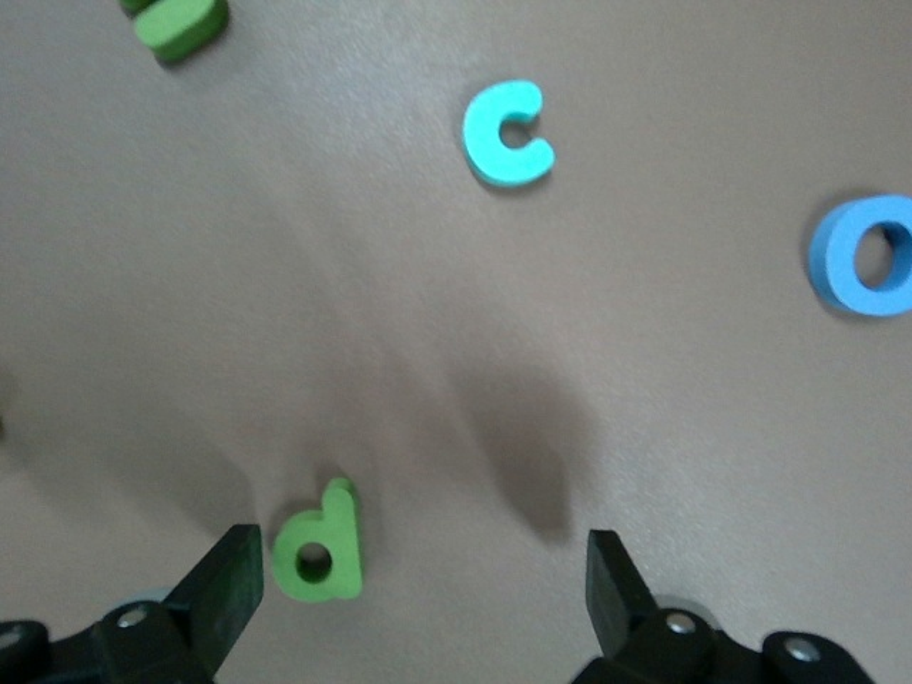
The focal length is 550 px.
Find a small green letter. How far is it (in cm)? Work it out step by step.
Pixel: (311, 580)
Endpoints: (273, 544), (357, 538)
Apparent size = √((357 − 273)² + (544 − 538)²) = 84 px
Actual size ≈ 2.3 cm
Distance from the camera = focal length × actual size / apparent size = 550 × 2.3 / 84 = 15.1 cm
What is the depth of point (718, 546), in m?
0.16
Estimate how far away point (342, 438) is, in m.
0.15
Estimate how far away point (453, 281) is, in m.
0.15
